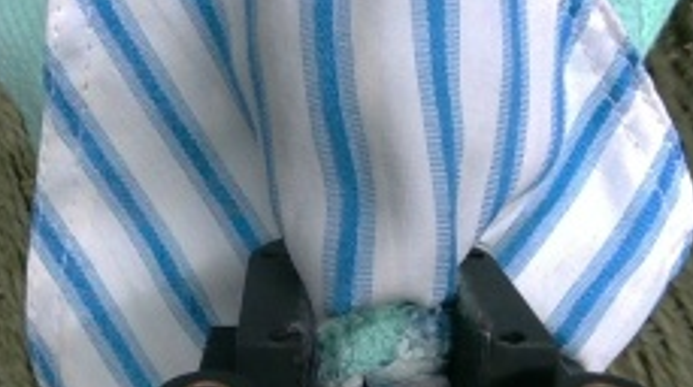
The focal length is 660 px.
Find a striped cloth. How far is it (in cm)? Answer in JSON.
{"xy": [346, 77], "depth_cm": 8.3}
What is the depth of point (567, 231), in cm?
9.9
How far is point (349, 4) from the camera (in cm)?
8.1
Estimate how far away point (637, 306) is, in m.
0.102
